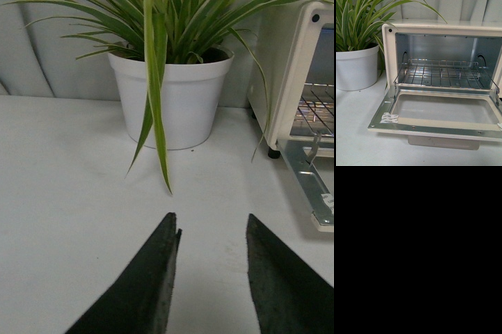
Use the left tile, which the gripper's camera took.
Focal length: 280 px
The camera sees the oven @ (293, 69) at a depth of 32 centimetres.
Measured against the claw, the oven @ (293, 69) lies right.
